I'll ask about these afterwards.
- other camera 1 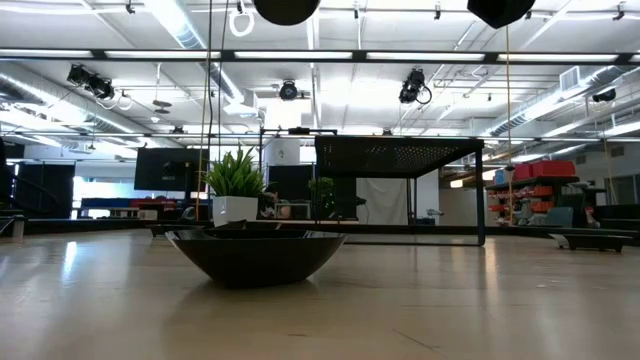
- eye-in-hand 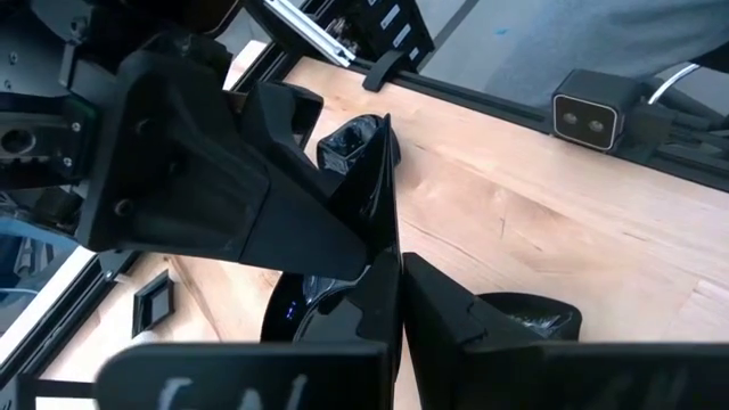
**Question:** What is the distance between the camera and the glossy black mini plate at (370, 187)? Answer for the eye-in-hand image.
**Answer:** 11.9 centimetres.

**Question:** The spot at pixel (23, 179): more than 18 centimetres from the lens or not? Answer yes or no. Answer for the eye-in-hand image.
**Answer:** no

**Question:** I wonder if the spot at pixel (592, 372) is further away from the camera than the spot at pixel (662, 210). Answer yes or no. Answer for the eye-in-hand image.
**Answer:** no

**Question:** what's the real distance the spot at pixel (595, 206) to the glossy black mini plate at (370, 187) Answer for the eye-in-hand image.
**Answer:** Around 21.4 centimetres.

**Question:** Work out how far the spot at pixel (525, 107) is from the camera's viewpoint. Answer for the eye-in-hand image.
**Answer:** Approximately 32.2 centimetres.

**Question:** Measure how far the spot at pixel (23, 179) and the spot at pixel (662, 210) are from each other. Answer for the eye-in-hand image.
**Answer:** Looks like 31.9 centimetres.

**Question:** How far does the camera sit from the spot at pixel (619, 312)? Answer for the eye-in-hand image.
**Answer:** The spot at pixel (619, 312) sits about 22.6 centimetres away.

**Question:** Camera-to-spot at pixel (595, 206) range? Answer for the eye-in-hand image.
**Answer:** About 26.0 centimetres from the camera.

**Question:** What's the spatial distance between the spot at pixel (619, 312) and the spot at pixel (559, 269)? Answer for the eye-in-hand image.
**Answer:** I'd say 4.2 centimetres.

